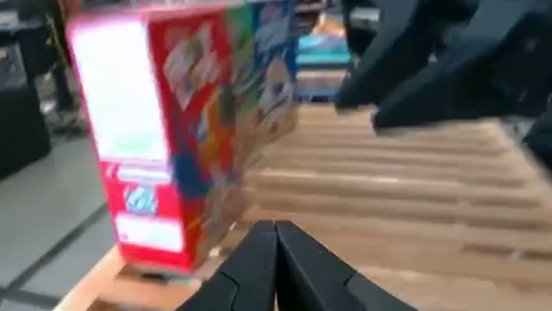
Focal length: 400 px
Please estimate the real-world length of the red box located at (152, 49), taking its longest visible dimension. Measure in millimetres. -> I'd say 122 millimetres.
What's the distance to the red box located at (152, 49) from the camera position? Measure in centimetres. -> That's 15.9 centimetres.
